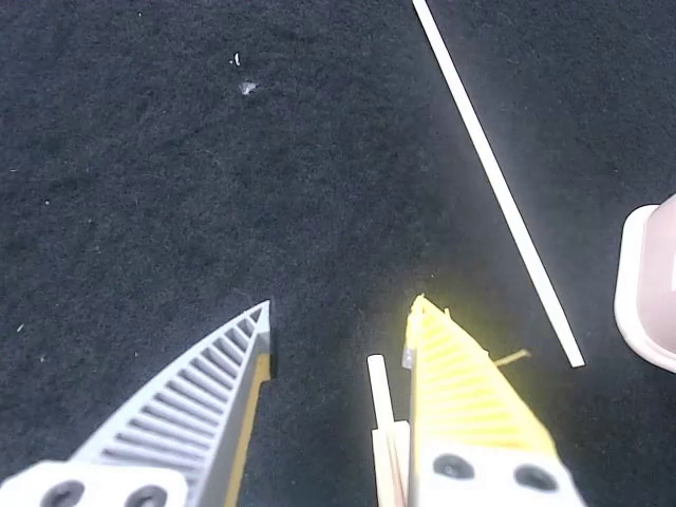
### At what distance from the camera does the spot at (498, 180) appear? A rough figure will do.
Close to 216 millimetres.

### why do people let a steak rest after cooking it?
resting helps the meat hold on to its juices when you cut it.

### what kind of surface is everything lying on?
it's a dark, fuzzy surface that looks like felt or carpet, with a few bits of lint on it.

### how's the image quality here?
a bit soft and grainy, with some bright, washed-out spots

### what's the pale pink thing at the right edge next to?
it's next to the long, thin white stick, which is just to its left.

